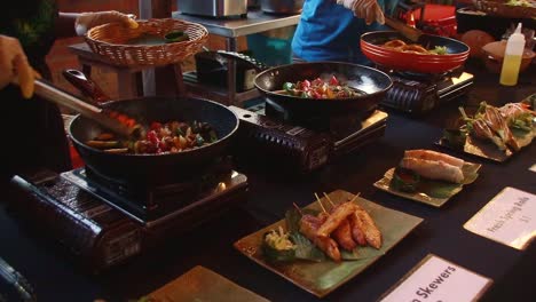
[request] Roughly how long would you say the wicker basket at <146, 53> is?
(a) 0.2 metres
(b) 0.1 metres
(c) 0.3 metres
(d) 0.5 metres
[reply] (c) 0.3 metres
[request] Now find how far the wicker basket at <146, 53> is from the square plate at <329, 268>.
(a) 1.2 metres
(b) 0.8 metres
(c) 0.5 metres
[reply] (b) 0.8 metres
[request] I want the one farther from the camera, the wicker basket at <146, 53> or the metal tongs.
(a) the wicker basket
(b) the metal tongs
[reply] (a) the wicker basket
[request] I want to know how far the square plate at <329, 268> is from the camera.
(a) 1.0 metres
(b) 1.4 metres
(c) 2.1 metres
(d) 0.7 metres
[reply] (b) 1.4 metres
